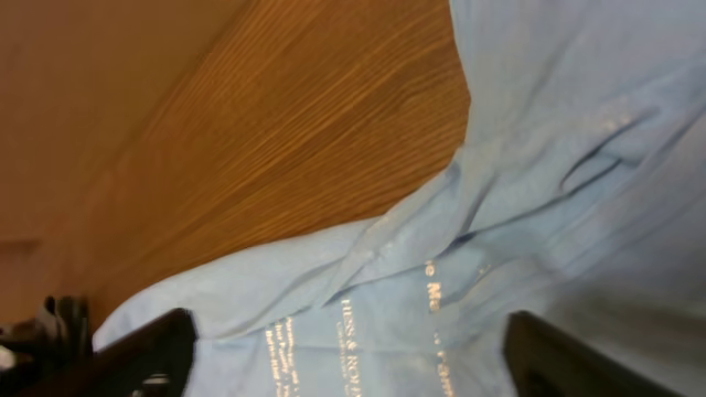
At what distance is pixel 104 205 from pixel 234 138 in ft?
1.057

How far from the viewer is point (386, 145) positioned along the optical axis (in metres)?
0.210

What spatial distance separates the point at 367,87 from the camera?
22.2 cm

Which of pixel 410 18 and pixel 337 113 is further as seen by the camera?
pixel 337 113

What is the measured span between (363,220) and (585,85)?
0.418ft

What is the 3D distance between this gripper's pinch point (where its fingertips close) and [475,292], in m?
0.096

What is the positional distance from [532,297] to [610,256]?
3.4 centimetres

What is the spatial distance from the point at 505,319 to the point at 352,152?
0.126 meters

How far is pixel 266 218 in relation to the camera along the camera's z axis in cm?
27.4

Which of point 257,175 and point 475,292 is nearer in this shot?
point 475,292

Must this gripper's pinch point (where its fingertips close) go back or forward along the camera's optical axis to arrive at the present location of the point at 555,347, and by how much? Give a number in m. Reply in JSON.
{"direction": "back", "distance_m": 0.021}

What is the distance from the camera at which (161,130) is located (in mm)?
405

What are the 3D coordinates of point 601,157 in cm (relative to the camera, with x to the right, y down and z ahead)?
(9.9, -1.6, 14.0)

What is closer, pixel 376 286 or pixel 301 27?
pixel 376 286

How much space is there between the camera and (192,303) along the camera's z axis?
327 mm

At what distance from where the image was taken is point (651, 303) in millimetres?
130

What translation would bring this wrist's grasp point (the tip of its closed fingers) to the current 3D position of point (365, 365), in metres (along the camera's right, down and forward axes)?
(0.009, 0.062, 0.111)

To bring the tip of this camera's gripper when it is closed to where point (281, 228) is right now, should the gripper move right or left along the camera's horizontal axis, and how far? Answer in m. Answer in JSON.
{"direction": "left", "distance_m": 0.049}

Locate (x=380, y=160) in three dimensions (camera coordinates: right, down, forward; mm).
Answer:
(18, -22, 212)

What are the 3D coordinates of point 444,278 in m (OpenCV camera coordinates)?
(0.047, 0.041, 0.179)

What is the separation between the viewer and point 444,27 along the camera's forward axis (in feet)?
0.633

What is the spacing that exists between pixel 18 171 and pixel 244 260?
1.483ft

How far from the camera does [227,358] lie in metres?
0.289

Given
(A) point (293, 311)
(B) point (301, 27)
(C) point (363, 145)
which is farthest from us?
(B) point (301, 27)

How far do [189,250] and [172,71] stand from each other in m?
0.193

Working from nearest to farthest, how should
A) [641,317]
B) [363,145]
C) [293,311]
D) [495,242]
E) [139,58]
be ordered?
[641,317] < [495,242] < [363,145] < [293,311] < [139,58]

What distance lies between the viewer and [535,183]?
0.153 m
